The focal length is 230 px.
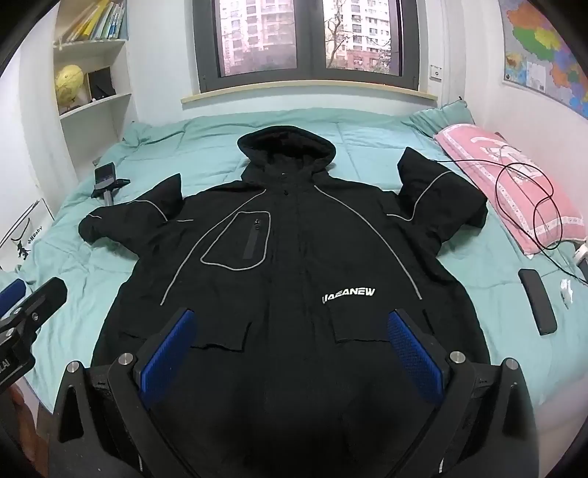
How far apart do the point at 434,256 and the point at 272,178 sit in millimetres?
403

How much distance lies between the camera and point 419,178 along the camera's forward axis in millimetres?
364

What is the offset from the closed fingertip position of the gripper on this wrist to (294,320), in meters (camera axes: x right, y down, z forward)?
(0.004, 0.051, 0.136)

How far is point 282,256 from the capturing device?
1.165 ft

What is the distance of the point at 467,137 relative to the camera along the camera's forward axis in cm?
68.2

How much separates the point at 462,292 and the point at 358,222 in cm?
22.6

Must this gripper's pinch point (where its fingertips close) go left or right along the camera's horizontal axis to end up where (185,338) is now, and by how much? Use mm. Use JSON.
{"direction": "left", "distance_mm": 51}

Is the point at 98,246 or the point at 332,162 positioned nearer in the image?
the point at 98,246

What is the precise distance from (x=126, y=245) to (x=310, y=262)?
0.350 m

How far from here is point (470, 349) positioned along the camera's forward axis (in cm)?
19.7

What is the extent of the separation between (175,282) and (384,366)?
30.6 centimetres

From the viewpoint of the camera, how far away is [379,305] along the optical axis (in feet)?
0.873

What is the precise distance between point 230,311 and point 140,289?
0.163 m

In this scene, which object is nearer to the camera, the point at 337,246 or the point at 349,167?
the point at 337,246

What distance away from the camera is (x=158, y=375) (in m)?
0.065

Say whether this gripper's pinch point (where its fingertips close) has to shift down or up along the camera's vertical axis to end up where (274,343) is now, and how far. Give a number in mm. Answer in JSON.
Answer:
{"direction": "down", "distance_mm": 71}

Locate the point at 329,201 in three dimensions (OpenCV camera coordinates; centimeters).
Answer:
(8.3, -9.8, 47.5)

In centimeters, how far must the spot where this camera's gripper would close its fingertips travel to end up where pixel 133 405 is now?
9.9

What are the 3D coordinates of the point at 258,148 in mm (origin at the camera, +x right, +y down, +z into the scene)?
(-90, -285, 610)

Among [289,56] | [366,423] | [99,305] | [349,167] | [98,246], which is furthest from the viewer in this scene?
[289,56]

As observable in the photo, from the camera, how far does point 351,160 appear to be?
2.061 ft

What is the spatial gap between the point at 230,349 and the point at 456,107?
1295 mm

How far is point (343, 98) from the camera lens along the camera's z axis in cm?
93.5

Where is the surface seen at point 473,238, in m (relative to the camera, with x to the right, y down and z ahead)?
(0.386, -0.020, 0.365)

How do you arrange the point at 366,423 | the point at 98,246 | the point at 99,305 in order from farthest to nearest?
the point at 98,246 > the point at 99,305 > the point at 366,423

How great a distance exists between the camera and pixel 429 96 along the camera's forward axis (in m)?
0.854
